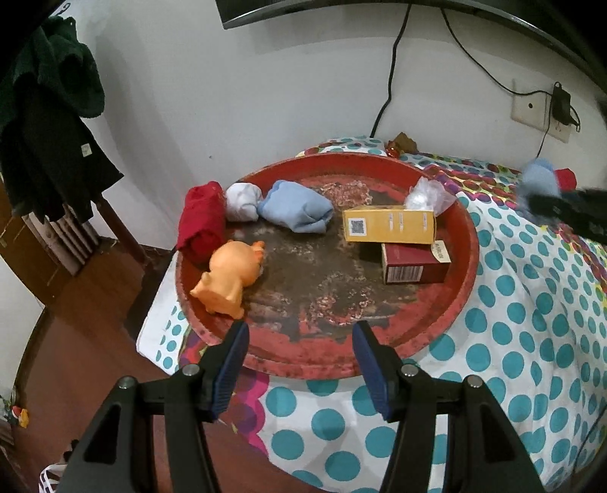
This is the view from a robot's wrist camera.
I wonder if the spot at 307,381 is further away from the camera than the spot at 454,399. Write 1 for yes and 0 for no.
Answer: 1
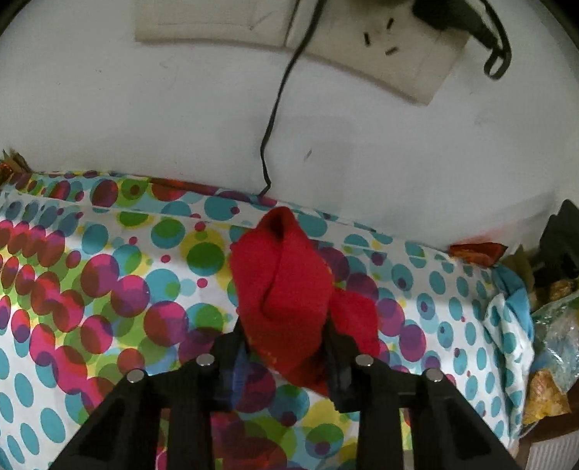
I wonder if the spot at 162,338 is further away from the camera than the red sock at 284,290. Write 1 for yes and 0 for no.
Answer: 1
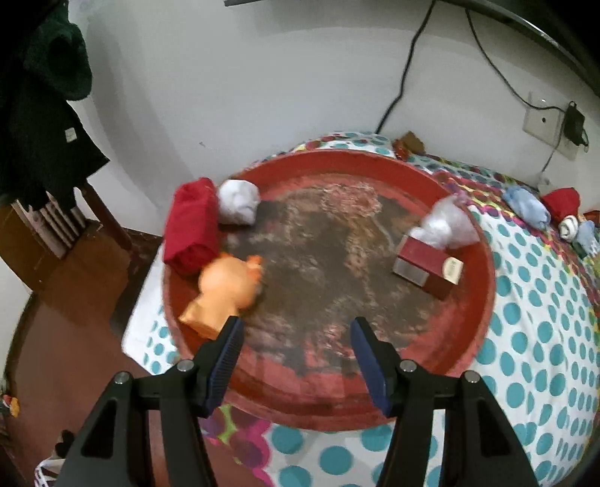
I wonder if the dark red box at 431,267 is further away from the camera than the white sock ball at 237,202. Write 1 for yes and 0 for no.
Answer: 0
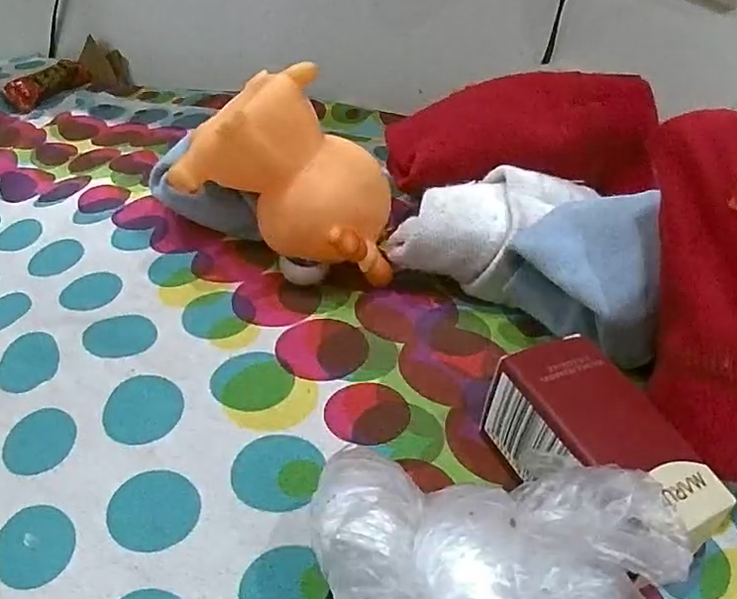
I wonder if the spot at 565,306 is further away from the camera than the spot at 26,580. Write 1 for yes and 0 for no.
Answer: 1
